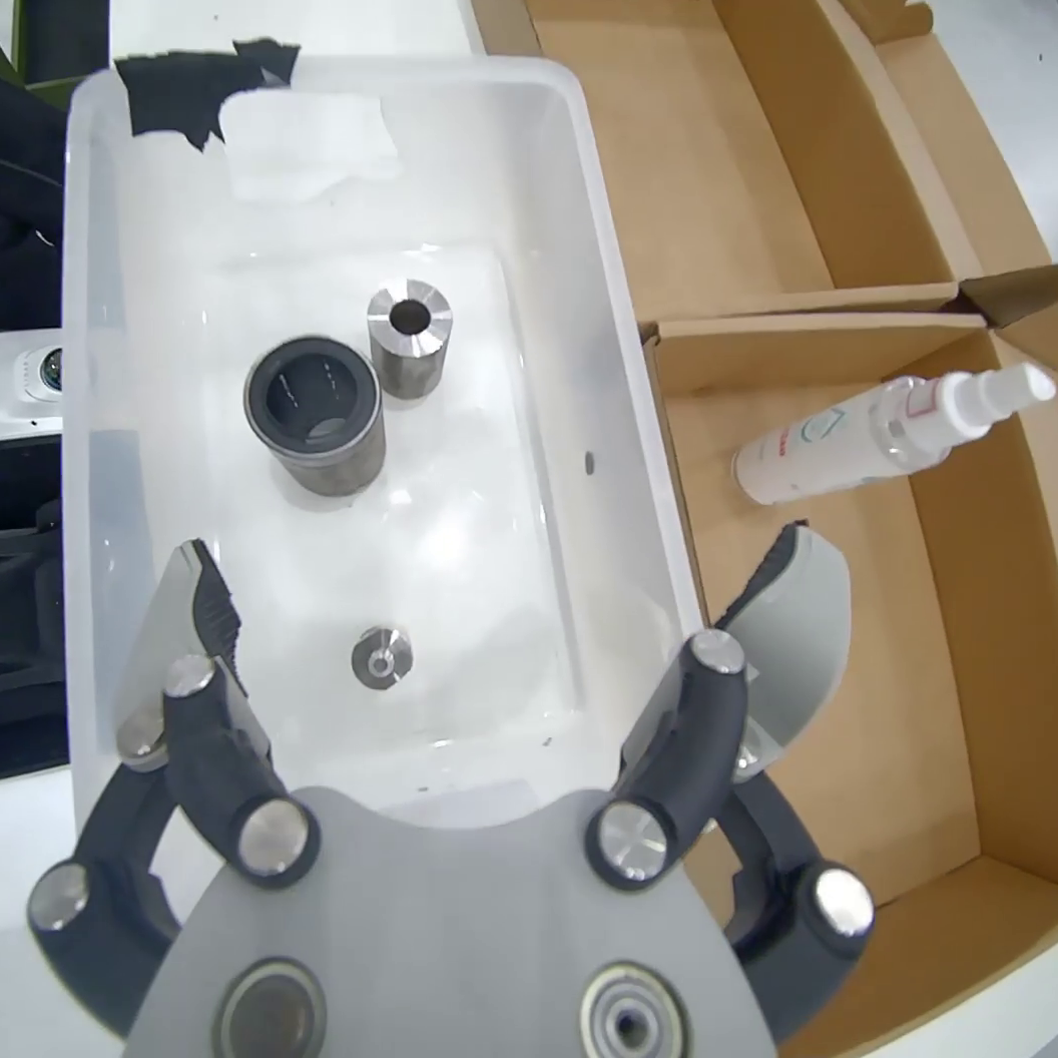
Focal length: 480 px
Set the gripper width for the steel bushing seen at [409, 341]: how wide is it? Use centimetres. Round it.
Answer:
3 cm
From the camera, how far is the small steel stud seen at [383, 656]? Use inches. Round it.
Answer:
8 in
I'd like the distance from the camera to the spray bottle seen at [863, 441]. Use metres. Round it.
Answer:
0.20 m
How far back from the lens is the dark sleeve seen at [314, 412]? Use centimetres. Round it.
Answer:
22 cm
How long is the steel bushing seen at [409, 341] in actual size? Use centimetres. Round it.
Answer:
5 cm
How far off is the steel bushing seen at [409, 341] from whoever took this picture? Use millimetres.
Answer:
211 mm
